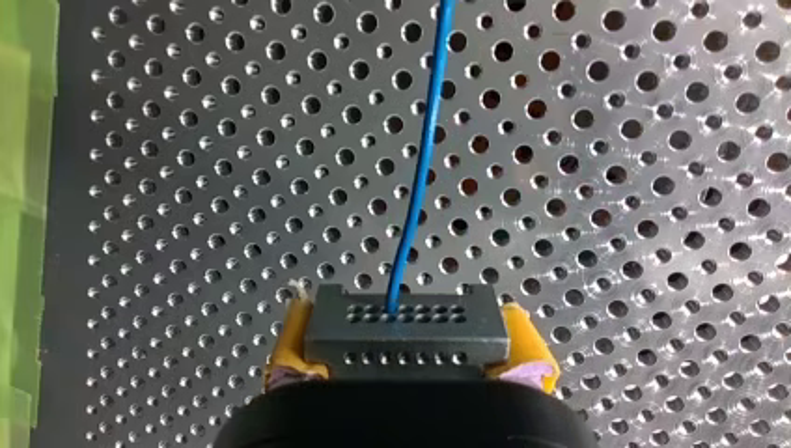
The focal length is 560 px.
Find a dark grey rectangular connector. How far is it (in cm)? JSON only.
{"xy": [435, 340], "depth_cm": 11.2}
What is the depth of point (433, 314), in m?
0.12
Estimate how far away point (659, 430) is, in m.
0.28
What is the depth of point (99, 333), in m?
0.33
